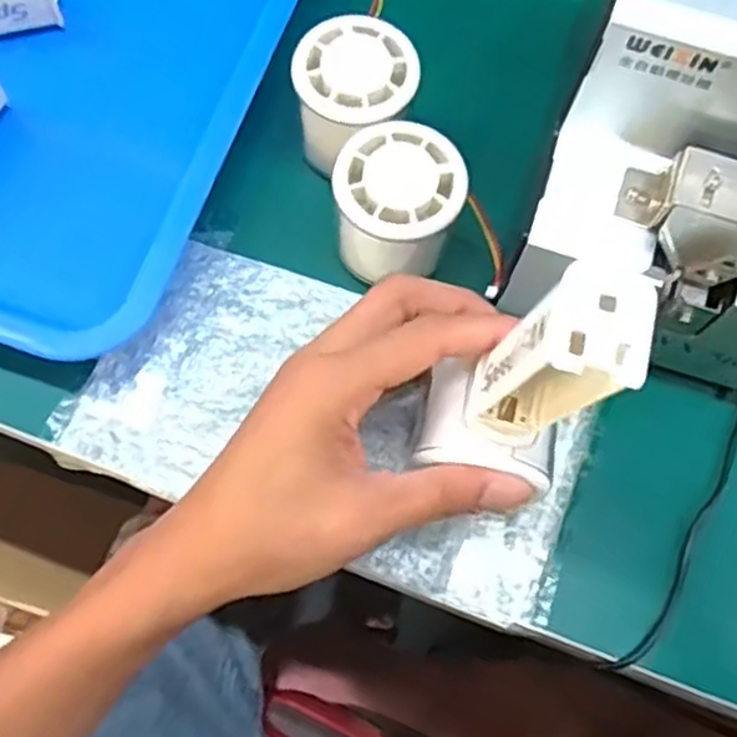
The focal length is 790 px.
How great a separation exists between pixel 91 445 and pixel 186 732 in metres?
0.267

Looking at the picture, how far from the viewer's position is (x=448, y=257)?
1.289ft

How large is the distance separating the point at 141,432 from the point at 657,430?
237mm

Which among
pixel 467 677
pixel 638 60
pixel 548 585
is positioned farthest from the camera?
pixel 467 677

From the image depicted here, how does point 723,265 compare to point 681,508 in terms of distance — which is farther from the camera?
point 681,508

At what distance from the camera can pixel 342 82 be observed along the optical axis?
1.181ft

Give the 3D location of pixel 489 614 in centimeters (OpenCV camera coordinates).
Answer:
(5.2, 10.5, 33.7)

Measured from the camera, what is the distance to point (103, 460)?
350mm

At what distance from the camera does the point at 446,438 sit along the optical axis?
311 mm

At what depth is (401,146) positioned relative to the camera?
0.350 m

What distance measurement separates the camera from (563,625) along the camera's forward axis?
13.30 inches

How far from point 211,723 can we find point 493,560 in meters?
0.299

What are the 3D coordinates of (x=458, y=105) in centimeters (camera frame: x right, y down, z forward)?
(4.6, -13.4, 40.5)

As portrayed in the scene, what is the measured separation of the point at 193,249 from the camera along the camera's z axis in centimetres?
38.5

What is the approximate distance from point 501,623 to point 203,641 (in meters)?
0.327

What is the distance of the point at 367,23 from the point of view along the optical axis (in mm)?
373

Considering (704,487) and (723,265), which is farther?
(704,487)

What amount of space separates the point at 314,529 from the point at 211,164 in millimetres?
184

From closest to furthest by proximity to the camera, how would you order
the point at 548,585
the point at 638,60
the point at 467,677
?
the point at 638,60 → the point at 548,585 → the point at 467,677

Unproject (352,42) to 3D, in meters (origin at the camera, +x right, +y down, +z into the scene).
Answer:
(-0.007, -0.151, 0.367)

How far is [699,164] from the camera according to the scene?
11.70 inches

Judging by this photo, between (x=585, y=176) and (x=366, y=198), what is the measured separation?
3.59 inches

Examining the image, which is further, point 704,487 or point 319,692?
point 319,692
